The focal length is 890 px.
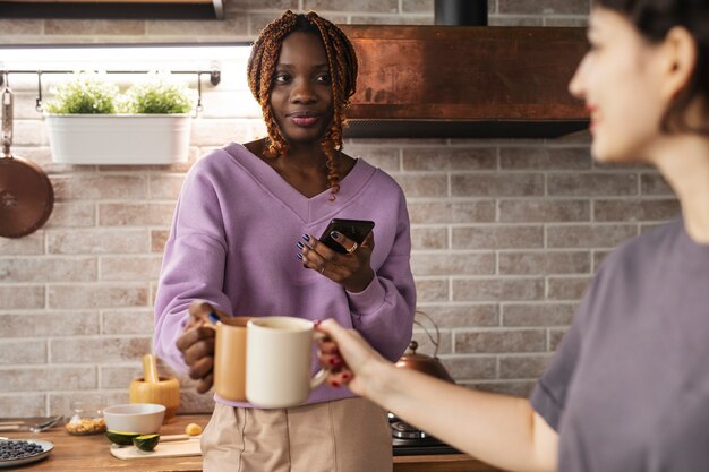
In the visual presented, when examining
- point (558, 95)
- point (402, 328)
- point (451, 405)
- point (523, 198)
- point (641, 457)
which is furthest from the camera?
point (523, 198)

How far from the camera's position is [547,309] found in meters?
2.86

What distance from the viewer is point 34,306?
2.68 meters

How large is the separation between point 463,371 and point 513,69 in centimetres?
101

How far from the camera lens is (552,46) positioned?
7.61 ft

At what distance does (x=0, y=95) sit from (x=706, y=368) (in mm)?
2311

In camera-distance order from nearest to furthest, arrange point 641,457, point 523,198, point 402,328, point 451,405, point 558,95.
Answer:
1. point 641,457
2. point 451,405
3. point 402,328
4. point 558,95
5. point 523,198

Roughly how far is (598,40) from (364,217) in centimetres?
92

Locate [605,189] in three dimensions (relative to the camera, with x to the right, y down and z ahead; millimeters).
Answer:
(811, -150, 2871)

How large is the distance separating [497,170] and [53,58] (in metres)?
1.38

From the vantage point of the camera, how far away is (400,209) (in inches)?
76.4

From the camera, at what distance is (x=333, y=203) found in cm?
184

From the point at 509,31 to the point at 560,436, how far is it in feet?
4.86

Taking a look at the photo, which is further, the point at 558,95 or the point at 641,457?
the point at 558,95

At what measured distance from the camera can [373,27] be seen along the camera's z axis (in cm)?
227

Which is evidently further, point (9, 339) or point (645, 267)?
point (9, 339)

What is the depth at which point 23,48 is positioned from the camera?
2.46 m

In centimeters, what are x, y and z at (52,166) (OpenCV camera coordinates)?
(-91, -21, 268)

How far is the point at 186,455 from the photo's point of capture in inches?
89.4

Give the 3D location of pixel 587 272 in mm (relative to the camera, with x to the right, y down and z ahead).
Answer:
(753, 117, 2871)

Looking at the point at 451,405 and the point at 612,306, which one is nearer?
the point at 612,306

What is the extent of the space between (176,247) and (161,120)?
0.93 m

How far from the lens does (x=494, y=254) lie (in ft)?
9.25
